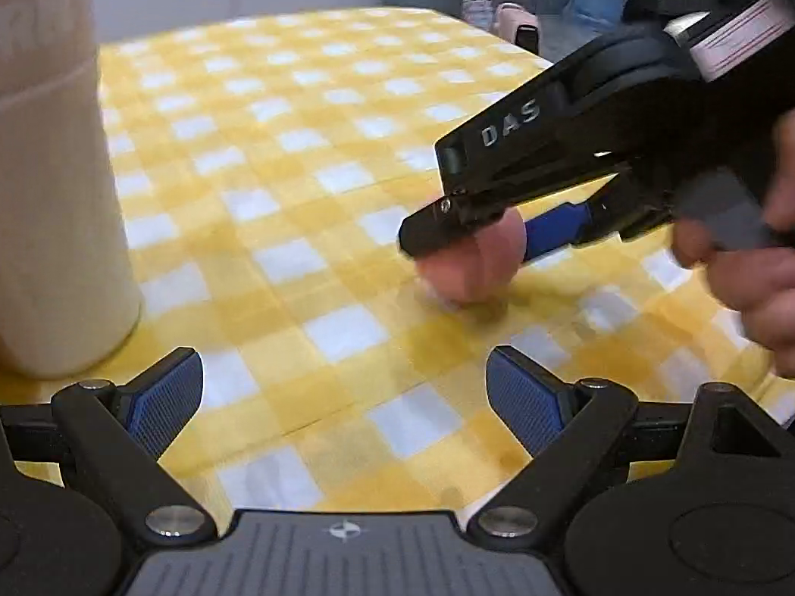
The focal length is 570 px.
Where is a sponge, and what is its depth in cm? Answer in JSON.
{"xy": [473, 262], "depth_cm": 24.3}
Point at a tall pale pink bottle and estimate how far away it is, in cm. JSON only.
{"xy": [6, 140], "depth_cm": 16.6}
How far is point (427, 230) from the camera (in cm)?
24.2
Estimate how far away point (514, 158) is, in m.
0.176
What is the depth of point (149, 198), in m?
0.333
